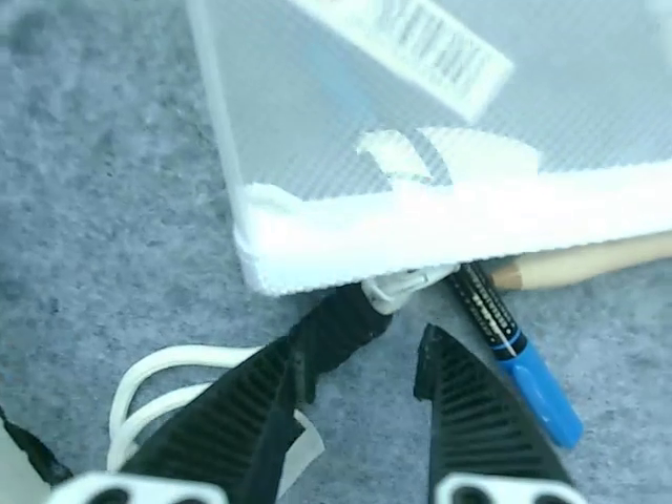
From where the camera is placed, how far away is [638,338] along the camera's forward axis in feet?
0.471

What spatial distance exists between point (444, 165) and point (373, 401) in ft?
0.263

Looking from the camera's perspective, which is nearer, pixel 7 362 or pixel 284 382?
pixel 284 382

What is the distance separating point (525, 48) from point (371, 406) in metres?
0.114

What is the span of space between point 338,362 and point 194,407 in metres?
0.053

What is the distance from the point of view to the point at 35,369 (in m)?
0.153

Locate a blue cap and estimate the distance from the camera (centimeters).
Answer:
[520,358], 13.7 centimeters

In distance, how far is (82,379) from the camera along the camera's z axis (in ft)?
0.508

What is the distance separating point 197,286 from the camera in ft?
0.460

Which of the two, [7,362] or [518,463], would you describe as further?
[7,362]

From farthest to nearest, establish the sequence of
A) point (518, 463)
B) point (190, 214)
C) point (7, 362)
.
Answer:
point (7, 362), point (190, 214), point (518, 463)

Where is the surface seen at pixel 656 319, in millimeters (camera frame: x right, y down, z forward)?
(92, 20, 141)

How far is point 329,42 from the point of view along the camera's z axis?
0.367ft

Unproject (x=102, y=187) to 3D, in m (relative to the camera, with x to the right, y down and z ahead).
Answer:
(-0.067, -0.018, 0.129)

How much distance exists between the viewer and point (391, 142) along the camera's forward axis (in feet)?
0.399

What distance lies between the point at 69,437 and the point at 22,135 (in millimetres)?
104

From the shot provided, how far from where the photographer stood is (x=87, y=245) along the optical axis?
0.446ft

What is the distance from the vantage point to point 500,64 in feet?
0.376
